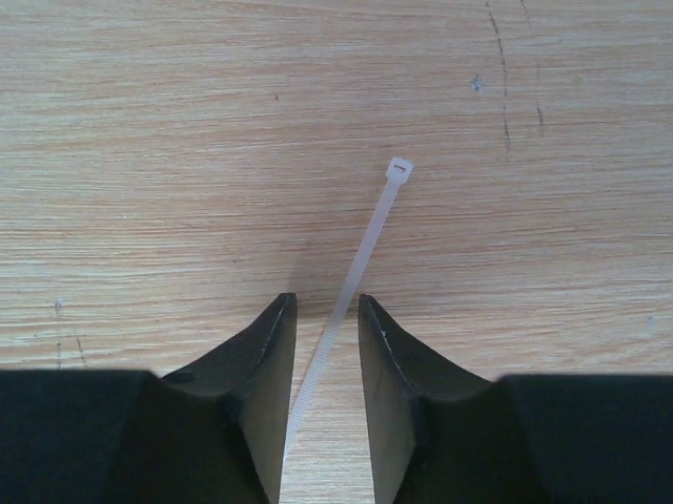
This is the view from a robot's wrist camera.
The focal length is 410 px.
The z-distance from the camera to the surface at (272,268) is 6 in.
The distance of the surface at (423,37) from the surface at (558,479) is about 6 in.
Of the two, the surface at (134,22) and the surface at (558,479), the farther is the surface at (134,22).
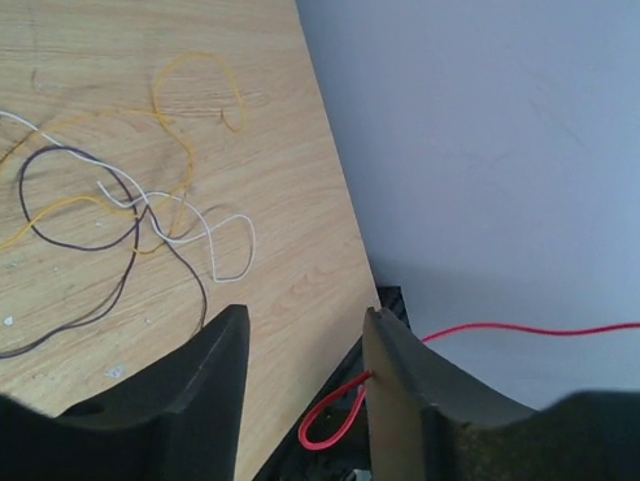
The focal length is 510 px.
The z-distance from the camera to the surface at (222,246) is 19 in.
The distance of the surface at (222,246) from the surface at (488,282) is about 17 in.
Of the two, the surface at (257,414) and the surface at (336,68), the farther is the surface at (336,68).
